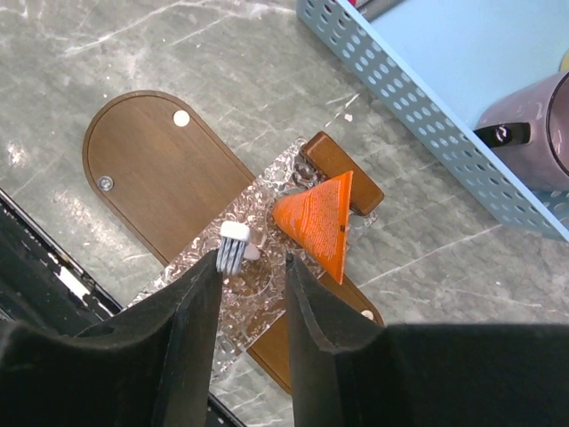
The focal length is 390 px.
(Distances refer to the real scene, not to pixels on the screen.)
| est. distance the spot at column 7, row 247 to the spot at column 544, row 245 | 47.3 cm. |
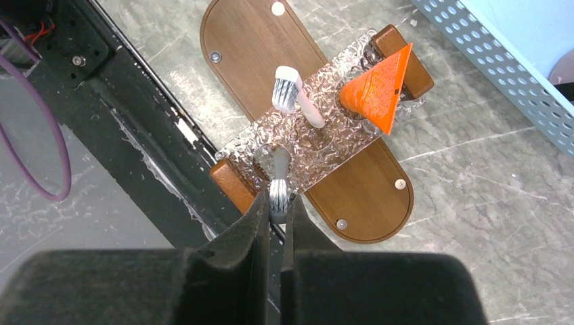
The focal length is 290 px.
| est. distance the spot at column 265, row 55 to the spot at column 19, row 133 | 32.5 cm. |
